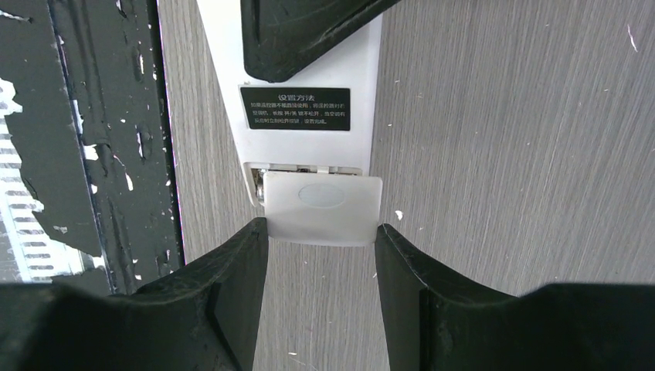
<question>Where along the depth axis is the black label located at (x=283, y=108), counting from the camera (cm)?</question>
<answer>11.4 cm</answer>
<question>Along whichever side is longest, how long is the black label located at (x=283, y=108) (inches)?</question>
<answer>1.4 in</answer>
